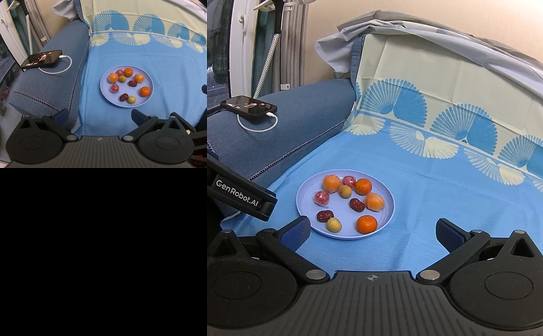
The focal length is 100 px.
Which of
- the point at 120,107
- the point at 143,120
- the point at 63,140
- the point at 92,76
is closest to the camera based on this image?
the point at 63,140

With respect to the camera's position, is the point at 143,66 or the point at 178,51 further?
the point at 178,51

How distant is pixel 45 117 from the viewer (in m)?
0.086

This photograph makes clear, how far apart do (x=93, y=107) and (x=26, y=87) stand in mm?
225

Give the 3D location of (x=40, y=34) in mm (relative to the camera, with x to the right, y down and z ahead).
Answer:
(-524, -446, 628)

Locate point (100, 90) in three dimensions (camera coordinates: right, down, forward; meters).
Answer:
(-0.002, 0.015, 0.364)

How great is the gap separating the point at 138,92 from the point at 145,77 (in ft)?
0.257

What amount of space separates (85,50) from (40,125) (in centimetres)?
48.5

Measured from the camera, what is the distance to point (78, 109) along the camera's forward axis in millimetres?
309

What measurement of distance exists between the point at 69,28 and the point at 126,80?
0.440m

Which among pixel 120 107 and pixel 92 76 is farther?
pixel 92 76

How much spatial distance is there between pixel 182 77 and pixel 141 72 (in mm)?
224

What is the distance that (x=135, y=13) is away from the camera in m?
0.495

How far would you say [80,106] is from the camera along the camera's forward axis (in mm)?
319

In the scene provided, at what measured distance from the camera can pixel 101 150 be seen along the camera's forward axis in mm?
48

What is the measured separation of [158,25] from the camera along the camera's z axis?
0.524 meters

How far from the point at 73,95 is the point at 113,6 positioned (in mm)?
623

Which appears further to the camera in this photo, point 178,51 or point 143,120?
point 178,51

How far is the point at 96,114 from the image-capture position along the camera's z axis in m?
0.307

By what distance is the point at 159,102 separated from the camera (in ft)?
0.964

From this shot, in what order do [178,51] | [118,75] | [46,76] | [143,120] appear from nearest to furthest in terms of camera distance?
[143,120]
[46,76]
[118,75]
[178,51]

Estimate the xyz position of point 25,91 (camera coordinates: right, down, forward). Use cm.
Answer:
(-20.2, 1.5, 20.1)

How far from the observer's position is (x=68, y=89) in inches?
11.61
